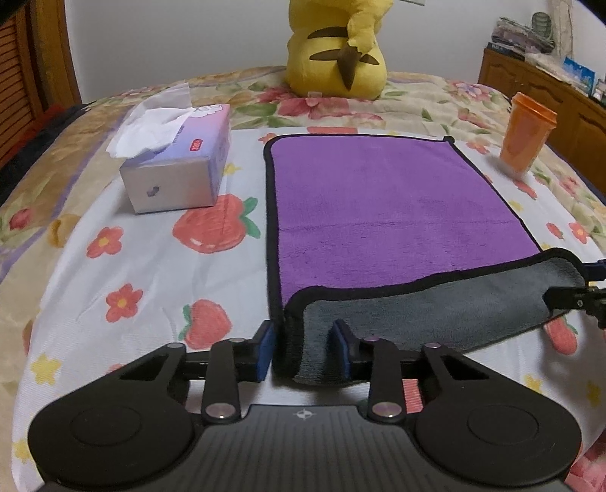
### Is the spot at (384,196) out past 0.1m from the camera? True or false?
true

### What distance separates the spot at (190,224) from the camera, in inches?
around 9.3in

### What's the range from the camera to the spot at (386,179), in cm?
around 29.1cm

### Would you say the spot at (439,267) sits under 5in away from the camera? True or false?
false

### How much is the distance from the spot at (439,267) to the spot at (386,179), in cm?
around 12.7cm

